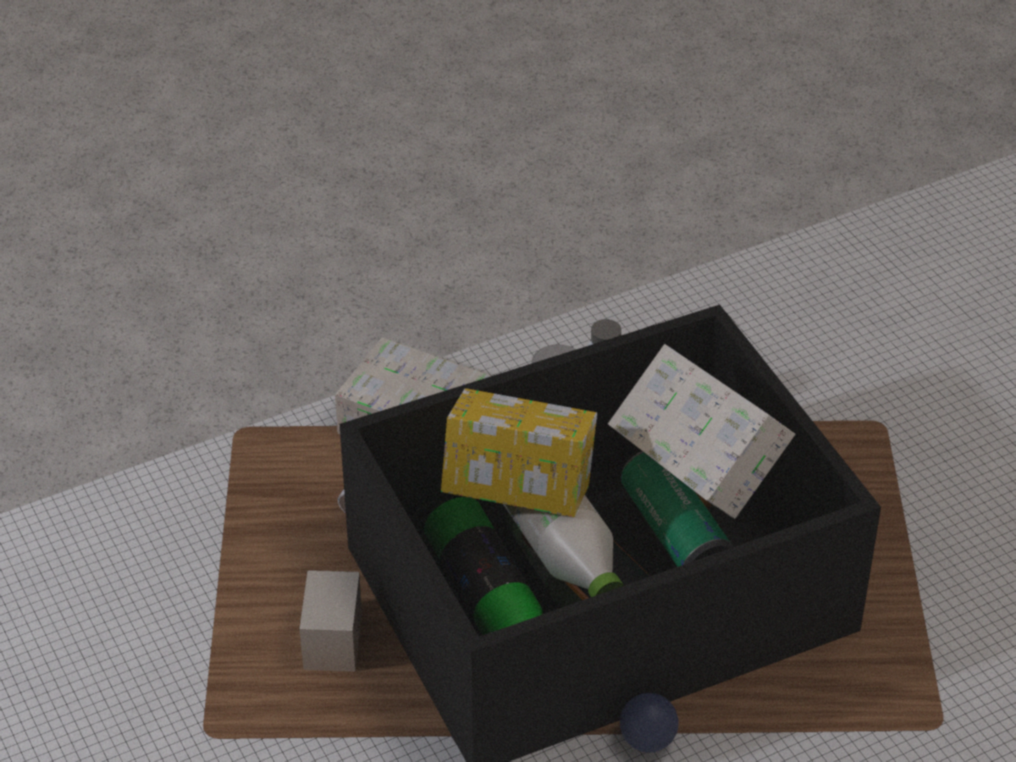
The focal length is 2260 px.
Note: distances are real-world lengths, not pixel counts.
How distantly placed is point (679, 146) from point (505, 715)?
6.364 ft

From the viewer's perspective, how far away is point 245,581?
2175 millimetres

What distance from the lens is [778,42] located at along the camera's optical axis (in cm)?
398.2

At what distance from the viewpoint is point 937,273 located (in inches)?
98.66

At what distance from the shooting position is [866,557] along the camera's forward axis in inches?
80.90

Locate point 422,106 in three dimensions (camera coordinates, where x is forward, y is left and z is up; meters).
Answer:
(3.846, 0.145, 0.468)

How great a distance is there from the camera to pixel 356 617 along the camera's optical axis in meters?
2.086

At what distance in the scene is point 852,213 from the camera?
2.581 meters

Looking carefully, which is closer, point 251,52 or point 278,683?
point 278,683

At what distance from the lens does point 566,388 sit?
7.134ft

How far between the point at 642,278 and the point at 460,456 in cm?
151.1

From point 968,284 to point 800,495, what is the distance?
47.5 centimetres

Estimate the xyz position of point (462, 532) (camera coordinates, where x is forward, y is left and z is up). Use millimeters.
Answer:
(2132, 43, -143)

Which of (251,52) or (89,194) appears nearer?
(89,194)

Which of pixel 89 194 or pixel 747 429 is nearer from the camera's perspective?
pixel 747 429

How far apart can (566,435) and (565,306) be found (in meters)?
1.460

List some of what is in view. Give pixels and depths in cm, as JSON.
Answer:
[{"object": "ball", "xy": [648, 722], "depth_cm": 199.2}, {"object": "block", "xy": [331, 621], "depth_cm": 206.3}]

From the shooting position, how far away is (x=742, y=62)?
3.939 meters
